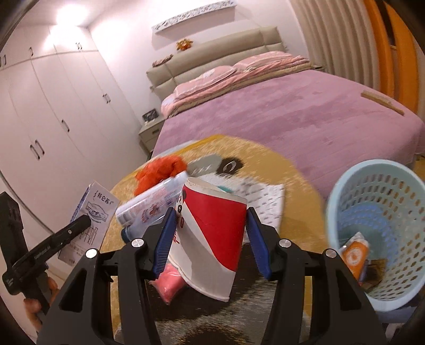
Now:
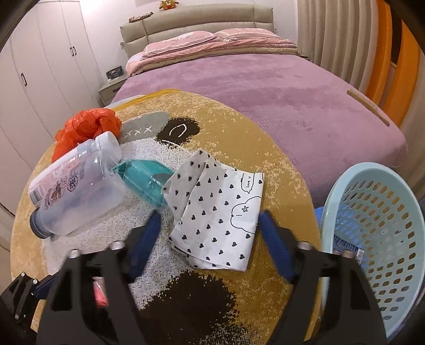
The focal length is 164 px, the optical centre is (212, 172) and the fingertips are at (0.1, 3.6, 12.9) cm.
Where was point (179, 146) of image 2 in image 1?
[233, 176]
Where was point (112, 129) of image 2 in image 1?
[184, 169]
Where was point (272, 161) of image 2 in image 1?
[289, 176]
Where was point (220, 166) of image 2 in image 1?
[259, 184]
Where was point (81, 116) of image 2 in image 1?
[159, 162]
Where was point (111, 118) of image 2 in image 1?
[182, 162]
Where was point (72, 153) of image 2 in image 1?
[159, 187]
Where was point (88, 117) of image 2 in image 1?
[165, 163]
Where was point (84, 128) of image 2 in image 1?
[163, 170]
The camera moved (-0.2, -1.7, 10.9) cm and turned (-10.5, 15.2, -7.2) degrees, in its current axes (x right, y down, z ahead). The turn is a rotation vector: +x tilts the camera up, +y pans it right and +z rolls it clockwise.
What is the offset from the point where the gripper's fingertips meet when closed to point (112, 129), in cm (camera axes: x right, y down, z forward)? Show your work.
In image 1: (184, 169)
Lens distortion: too large to triangulate
Estimated depth ≈ 18.1 cm
Right of the camera ≈ -13.1 cm
Down from the camera ≈ -5.7 cm
From the fingertips = (right, down, depth) − fingertips = (-13.1, -5.7, 18.1) − (0.1, 3.6, 12.9) = (-13.2, -9.3, 5.2) cm
Between the fingers? no
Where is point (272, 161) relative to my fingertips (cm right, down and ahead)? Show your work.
In image 1: (289, 176)
Lens distortion: too large to triangulate
Estimated depth ≈ 14.9 cm
Right of the camera ≈ 5.7 cm
Down from the camera ≈ -1.0 cm
From the fingertips = (right, down, depth) − fingertips = (5.7, -1.0, 14.9) − (0.1, 3.6, 12.9) = (5.6, -4.6, 2.0) cm
Between the fingers? no
